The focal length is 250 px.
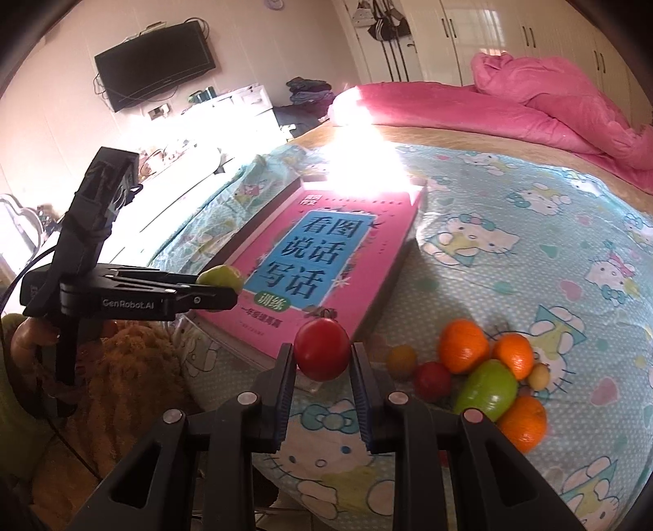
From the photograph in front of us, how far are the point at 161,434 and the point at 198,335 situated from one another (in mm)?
253

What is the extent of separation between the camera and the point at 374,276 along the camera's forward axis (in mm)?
249

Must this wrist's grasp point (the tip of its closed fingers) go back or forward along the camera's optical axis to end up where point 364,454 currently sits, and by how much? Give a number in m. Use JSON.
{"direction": "forward", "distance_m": 0.019}

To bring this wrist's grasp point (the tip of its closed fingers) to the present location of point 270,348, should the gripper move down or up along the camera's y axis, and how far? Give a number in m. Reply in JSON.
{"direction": "down", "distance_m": 0.021}

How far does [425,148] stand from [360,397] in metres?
0.542

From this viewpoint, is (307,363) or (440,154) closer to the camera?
(307,363)

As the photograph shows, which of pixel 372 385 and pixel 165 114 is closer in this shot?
pixel 372 385

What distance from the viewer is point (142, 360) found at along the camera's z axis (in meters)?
0.209

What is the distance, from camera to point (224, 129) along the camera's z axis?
118.6 centimetres

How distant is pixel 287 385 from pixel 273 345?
0.140 meters

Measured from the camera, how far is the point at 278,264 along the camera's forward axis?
30.4 cm

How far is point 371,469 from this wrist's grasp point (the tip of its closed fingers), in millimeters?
97

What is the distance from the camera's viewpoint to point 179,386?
239mm

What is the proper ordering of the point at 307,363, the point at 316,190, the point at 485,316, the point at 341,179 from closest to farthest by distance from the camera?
1. the point at 307,363
2. the point at 485,316
3. the point at 341,179
4. the point at 316,190

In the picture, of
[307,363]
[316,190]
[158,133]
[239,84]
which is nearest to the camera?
[307,363]

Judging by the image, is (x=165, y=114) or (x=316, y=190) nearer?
(x=316, y=190)

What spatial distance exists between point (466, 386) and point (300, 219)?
0.308m

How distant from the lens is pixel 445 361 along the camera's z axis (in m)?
0.165

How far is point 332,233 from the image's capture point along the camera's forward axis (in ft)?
1.041

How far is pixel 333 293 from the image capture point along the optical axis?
9.80 inches

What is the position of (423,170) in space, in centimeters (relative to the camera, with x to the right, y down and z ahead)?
(17.9, -20.9, 39.4)

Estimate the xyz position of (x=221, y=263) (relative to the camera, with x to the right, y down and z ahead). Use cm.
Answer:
(-13.9, -3.1, 32.2)

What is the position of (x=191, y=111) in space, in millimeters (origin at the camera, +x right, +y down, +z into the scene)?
(-747, -985, 1013)

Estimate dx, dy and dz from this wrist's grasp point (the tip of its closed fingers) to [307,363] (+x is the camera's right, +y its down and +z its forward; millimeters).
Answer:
(-8, -2, -22)

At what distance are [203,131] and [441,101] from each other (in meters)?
1.243

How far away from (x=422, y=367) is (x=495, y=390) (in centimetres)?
6.0

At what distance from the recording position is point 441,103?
1.779ft
